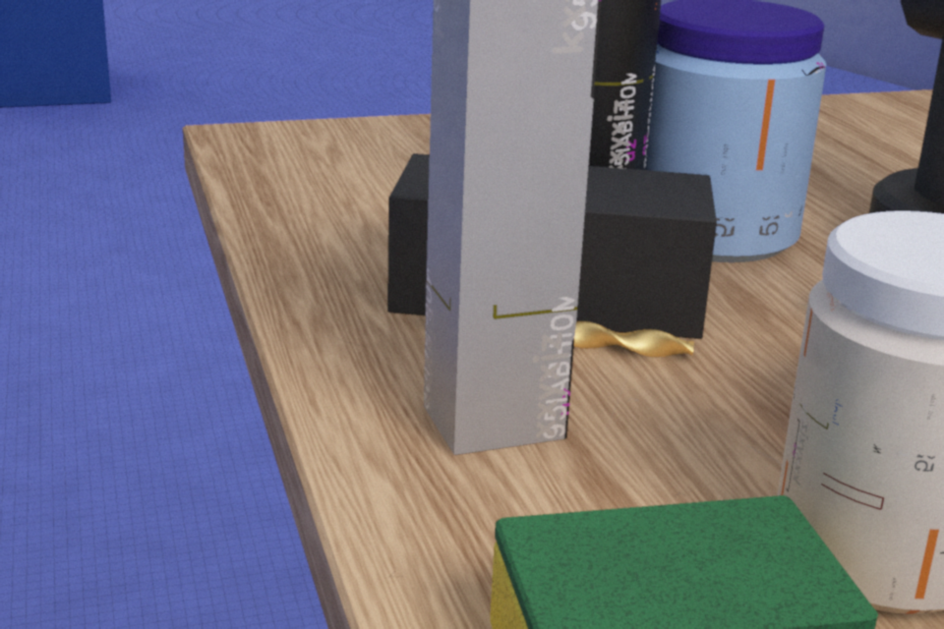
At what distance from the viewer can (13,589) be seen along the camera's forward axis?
147.5cm

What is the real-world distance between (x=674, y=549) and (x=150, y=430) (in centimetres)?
155.5

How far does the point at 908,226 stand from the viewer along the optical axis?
14.63 inches

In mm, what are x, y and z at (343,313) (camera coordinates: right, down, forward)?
(-55, -1, 550)

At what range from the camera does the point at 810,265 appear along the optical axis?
0.618 metres

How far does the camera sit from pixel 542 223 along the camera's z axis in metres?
0.419

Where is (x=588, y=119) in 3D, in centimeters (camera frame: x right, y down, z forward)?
(3.7, -6.2, 40.9)

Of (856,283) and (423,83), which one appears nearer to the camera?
(856,283)

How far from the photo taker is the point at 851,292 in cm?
34.8

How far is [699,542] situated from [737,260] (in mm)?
294

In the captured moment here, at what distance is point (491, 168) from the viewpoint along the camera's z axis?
0.405 m

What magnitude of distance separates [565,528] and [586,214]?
0.202 meters

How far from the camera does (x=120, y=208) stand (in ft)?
8.530

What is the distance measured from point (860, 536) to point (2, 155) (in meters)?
2.795

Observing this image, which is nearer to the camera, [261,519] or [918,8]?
[918,8]

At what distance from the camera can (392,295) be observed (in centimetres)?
54.7

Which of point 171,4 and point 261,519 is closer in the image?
point 261,519
